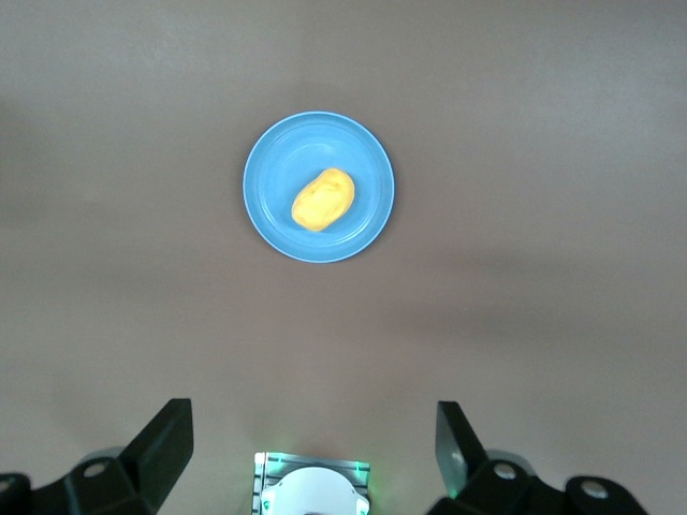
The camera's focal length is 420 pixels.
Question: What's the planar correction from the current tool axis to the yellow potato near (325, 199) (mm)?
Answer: left: 11 mm / up: 93 mm

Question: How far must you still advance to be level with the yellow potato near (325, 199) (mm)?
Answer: 370 mm

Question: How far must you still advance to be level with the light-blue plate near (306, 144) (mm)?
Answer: 408 mm

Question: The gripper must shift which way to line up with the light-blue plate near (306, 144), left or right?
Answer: left

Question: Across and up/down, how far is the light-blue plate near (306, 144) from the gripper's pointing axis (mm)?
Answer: left: 38 mm / up: 166 mm

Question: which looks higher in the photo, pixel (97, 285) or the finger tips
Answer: pixel (97, 285)

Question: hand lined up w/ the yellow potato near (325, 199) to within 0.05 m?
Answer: no

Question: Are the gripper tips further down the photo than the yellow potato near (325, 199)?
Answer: yes

